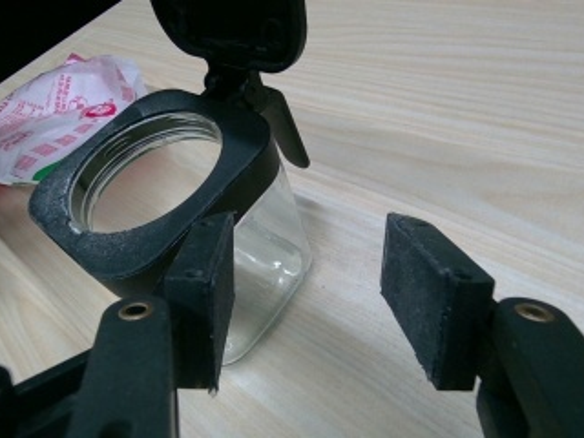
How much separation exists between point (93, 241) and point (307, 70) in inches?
8.89

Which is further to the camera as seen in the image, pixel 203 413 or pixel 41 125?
pixel 41 125

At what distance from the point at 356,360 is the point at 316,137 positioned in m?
0.138

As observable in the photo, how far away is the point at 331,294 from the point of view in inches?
7.04

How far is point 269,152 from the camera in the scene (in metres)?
0.126

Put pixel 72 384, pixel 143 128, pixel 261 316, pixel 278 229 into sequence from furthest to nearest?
pixel 278 229 → pixel 261 316 → pixel 143 128 → pixel 72 384

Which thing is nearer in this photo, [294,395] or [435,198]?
[294,395]

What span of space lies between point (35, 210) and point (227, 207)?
0.069m

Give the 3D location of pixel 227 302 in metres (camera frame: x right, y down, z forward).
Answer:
(-0.014, 0.017, 0.083)

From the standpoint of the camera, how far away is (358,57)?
0.289 m

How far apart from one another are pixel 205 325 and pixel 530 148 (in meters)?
0.197

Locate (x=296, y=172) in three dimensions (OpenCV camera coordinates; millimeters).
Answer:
(2, -27, 231)

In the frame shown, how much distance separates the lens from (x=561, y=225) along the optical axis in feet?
0.573

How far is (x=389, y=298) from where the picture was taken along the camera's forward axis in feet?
0.327

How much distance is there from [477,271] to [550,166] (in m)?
0.154

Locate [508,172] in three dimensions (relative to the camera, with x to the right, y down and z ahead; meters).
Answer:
(0.105, -0.023, 0.198)

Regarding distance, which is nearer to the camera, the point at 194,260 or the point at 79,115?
the point at 194,260

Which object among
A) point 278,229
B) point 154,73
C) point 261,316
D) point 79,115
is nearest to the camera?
point 261,316

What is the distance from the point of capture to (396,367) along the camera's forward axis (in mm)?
154

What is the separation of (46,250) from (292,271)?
0.163 metres

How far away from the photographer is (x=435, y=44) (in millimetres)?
277

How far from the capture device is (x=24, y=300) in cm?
22.0

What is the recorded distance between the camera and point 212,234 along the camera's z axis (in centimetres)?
8.4
